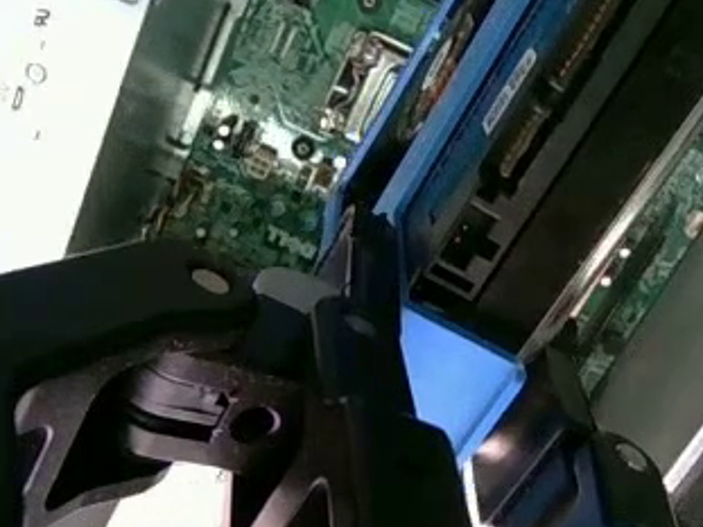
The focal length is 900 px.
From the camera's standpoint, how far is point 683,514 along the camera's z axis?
32.1cm

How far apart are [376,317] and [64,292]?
1.56 inches

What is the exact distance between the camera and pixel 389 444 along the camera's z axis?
0.089 metres

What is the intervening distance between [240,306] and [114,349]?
0.020 m

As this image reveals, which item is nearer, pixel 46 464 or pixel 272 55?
pixel 46 464

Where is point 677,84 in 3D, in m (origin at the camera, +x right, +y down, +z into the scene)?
(0.048, -0.026, 0.133)

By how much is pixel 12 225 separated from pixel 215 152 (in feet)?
0.477

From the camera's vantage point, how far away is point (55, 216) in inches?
12.45

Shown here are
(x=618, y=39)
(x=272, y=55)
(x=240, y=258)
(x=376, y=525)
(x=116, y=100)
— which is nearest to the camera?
(x=376, y=525)

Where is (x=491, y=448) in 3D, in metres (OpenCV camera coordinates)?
(0.023, 0.030, 0.141)

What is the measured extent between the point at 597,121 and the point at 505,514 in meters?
0.061

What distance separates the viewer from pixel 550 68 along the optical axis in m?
0.134

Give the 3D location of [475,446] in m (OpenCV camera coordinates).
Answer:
(0.020, 0.030, 0.144)

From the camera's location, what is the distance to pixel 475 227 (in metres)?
0.141

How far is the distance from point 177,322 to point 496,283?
0.202 feet

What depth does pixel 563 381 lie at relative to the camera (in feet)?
0.451

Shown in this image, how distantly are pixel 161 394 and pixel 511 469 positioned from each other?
0.190ft

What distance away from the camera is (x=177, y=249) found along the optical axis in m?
0.112

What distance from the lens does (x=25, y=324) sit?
8.8cm

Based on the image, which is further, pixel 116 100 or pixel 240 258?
pixel 240 258

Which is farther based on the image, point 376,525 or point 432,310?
point 432,310

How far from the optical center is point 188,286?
4.14 inches

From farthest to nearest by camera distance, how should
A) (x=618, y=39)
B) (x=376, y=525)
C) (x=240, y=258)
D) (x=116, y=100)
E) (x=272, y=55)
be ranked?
(x=240, y=258)
(x=272, y=55)
(x=116, y=100)
(x=618, y=39)
(x=376, y=525)
